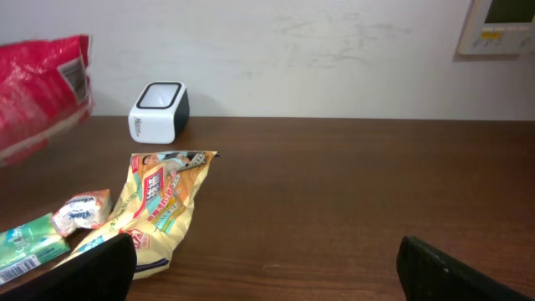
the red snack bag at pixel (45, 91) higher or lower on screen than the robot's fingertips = Higher.
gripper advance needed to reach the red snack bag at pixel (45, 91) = 13.2 cm.
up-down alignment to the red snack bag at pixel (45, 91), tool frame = 2.6 cm up.
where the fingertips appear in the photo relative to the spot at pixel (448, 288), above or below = Above.
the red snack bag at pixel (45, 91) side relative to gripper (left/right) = Left.
